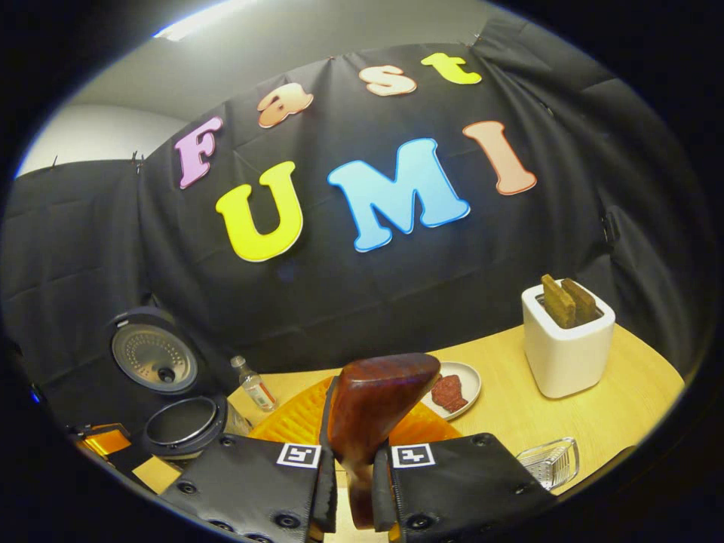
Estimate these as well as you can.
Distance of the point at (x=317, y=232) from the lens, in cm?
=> approximately 68.6 cm
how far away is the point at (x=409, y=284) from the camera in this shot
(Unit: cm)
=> approximately 67.8 cm
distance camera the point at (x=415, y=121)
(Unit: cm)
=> approximately 61.4 cm
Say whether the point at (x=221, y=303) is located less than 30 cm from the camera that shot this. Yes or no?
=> no
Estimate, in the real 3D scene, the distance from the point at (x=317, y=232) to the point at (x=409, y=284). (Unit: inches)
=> approximately 12.5 in
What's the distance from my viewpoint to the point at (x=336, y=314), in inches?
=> approximately 28.2 in
